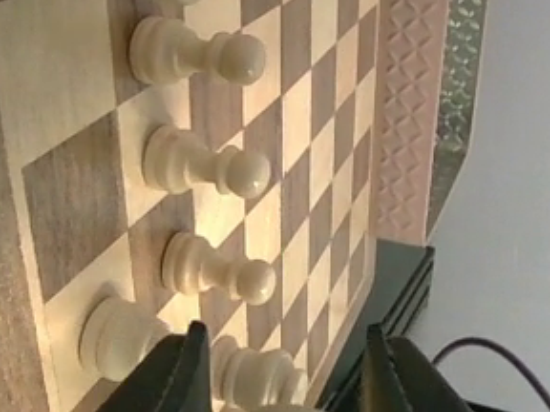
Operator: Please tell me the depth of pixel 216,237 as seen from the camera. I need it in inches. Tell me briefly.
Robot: Maybe 8.6 inches.
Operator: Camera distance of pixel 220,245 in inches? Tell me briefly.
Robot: Close to 8.8 inches.
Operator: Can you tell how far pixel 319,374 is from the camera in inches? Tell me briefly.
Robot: Estimated at 14.3 inches.
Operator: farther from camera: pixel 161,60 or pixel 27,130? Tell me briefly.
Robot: Pixel 161,60 is more distant.
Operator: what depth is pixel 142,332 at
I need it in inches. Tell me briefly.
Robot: Close to 6.5 inches.
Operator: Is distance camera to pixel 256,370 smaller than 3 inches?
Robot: No.
